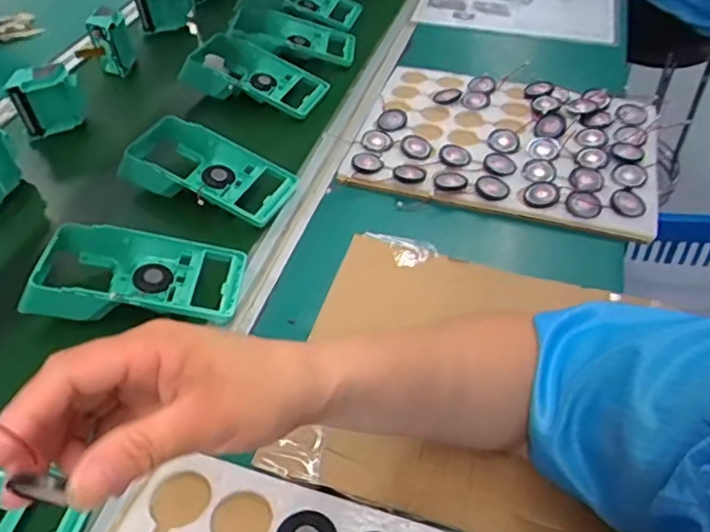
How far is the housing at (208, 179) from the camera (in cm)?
65.3
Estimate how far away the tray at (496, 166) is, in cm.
68.2
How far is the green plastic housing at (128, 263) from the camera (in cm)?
53.6
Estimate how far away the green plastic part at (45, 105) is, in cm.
74.2
